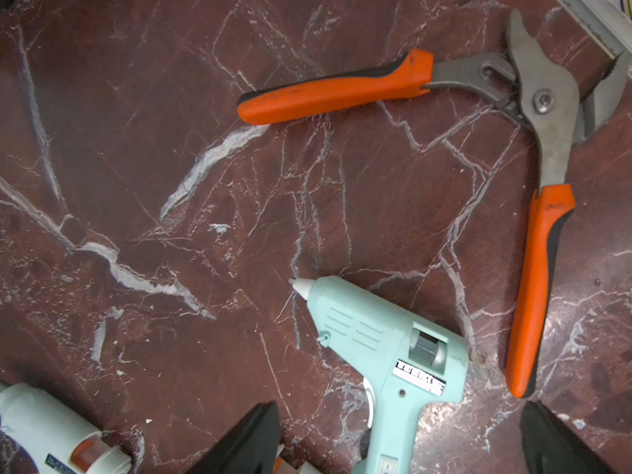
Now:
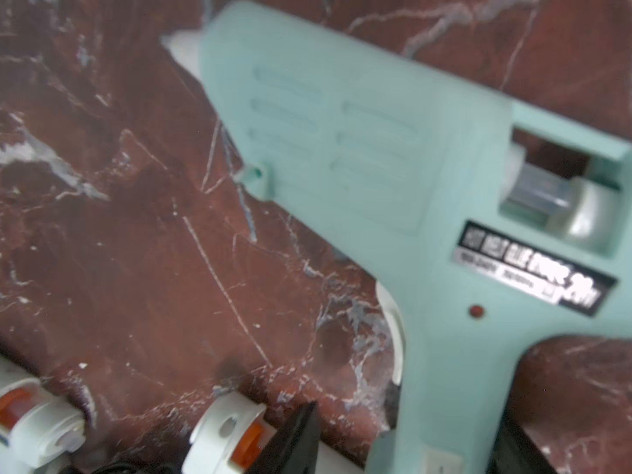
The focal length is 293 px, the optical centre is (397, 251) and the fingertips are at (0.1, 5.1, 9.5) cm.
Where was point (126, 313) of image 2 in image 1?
[201, 385]
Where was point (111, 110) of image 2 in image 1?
[235, 279]
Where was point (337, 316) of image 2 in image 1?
[336, 390]
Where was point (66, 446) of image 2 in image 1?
out of view
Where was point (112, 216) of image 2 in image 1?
[215, 328]
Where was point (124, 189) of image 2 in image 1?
[228, 315]
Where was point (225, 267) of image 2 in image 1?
[277, 360]
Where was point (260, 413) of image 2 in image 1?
[280, 451]
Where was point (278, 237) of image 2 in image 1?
[311, 347]
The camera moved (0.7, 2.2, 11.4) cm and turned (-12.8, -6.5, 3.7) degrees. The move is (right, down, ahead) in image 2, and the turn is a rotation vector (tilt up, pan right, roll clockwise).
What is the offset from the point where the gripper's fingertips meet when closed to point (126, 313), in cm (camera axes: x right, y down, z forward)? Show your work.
In image 1: (201, 385)
Lens distortion: small
With the camera's turn undone = (201, 385) rotated by (12.8, 6.5, -3.7) degrees = (263, 316)
Shift in x = 263 - 126 = 137 px
Pixels from centre = 263 - 397 = -134 px
Depth = (focal length * move right - pixels from centre * move ahead) / shift = (293 * 0.7 - (-134) * 11.4) / 137 = (205.1 - (-1527.6)) / 137 = 1732.7 / 137 = 12.6 cm
Right of the camera ~ -11.7 cm
Down from the camera ~ 2.5 cm
Offset = (right, down, depth) - fingertips = (-11.7, 2.5, 12.6) - (0.1, 5.1, 9.5) = (-11.8, -2.6, 3.1) cm
Between the fingers? no
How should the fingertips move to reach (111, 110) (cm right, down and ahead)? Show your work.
In image 1: (235, 279)
Lens distortion: small
With the camera's turn undone = (235, 279) rotated by (12.8, 6.5, -3.7) degrees = (276, 222)
Shift in x = 276 - 111 = 165 px
Pixels from centre = 276 - 397 = -121 px
Depth = (focal length * move right - pixels from centre * move ahead) / shift = (293 * 0.7 - (-121) * 11.4) / 165 = (205.1 - (-1379.4)) / 165 = 1584.5 / 165 = 9.6 cm
Right of the camera ~ -9.4 cm
Down from the camera ~ -4.3 cm
Offset = (right, down, depth) - fingertips = (-9.4, -4.3, 9.6) - (0.1, 5.1, 9.5) = (-9.5, -9.4, 0.1) cm
Between the fingers? no
